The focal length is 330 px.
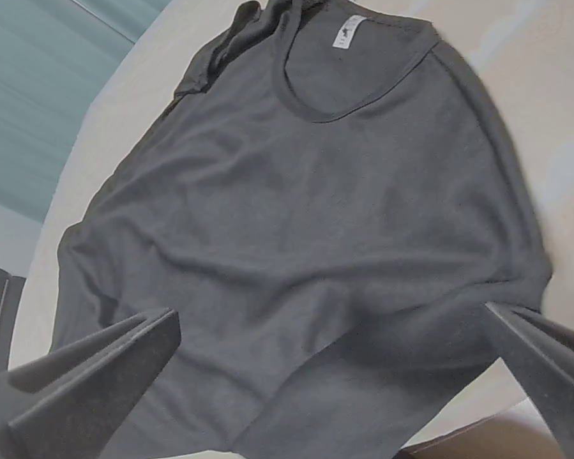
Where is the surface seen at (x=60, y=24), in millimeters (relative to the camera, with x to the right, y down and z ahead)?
(-1193, -953, 1288)

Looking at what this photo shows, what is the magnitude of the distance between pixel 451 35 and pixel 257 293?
0.625 ft

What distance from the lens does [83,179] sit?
71.6 centimetres

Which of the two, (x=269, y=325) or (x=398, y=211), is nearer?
(x=398, y=211)

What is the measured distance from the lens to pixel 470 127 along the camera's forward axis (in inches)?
5.25

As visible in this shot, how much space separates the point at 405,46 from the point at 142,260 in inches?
11.56

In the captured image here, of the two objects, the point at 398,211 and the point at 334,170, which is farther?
the point at 334,170

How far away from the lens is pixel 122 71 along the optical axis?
106.2 centimetres

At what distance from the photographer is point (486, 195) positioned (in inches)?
4.76

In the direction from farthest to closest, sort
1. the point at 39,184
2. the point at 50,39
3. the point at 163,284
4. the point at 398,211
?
the point at 39,184 → the point at 50,39 → the point at 163,284 → the point at 398,211

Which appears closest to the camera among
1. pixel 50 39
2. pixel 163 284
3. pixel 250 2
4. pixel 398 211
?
pixel 398 211

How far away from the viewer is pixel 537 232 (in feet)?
0.345

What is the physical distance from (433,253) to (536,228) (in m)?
0.042

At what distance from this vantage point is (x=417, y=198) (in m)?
0.145

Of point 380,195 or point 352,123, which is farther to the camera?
point 352,123

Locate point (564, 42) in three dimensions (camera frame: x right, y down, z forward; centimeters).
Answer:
(13.2, -8.1, 10.7)

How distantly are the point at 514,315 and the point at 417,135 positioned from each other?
10.4 cm

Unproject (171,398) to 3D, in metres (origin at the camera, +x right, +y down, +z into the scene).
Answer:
(-0.082, 0.122, 0.227)

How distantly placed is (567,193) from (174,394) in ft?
0.841

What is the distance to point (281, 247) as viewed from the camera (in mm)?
196

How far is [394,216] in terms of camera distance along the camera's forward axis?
0.151 metres

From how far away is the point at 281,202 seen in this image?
208 millimetres

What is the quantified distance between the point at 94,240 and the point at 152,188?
0.166m
